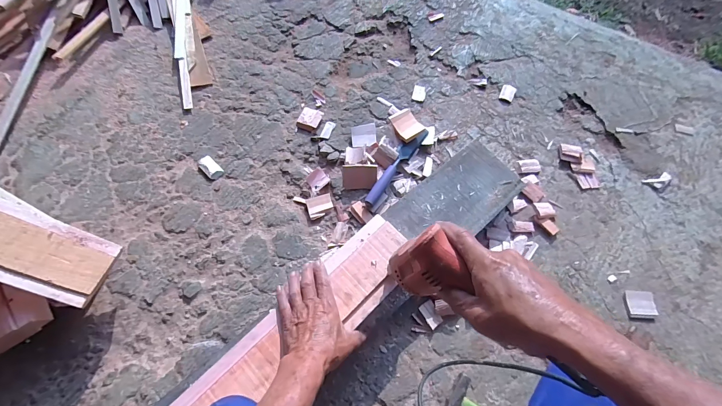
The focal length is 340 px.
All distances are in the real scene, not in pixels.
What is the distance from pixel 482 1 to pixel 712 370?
1.014 m

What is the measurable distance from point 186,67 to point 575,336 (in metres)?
0.943

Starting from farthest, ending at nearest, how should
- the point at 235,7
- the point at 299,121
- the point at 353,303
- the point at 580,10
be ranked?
1. the point at 580,10
2. the point at 235,7
3. the point at 299,121
4. the point at 353,303

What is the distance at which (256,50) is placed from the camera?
0.902 meters

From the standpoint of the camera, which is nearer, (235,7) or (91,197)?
(91,197)

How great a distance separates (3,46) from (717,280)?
1.688 m

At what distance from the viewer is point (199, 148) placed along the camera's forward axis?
2.535 ft

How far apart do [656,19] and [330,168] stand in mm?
1261

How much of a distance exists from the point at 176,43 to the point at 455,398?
1.011 meters

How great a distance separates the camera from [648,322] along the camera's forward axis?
0.656 meters

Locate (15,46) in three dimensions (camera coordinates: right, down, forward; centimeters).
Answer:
(-84.5, -38.4, 82.3)

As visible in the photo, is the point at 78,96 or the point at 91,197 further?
the point at 78,96

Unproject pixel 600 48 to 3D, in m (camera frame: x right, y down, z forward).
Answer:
(0.663, -0.427, 0.930)

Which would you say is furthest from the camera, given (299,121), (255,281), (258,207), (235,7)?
(235,7)

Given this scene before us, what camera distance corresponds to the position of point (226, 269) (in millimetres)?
672

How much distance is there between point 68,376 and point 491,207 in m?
0.828

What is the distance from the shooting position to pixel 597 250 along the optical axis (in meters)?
0.712

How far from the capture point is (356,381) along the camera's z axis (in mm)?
601

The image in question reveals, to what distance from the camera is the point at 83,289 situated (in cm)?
54.3

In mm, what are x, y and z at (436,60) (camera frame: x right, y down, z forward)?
(205, -384, 908)

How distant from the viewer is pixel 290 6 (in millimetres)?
955

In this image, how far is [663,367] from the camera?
9.77 inches
